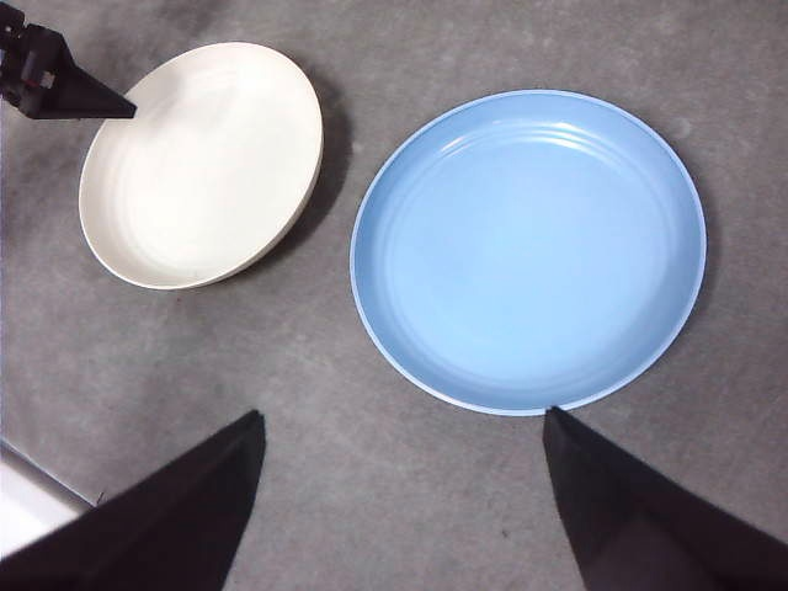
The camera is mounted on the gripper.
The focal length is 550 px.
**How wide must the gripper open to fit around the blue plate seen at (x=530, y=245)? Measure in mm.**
199 mm

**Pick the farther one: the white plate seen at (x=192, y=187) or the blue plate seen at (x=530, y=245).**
the white plate

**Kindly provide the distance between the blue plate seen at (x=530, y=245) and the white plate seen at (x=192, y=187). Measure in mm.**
256 mm

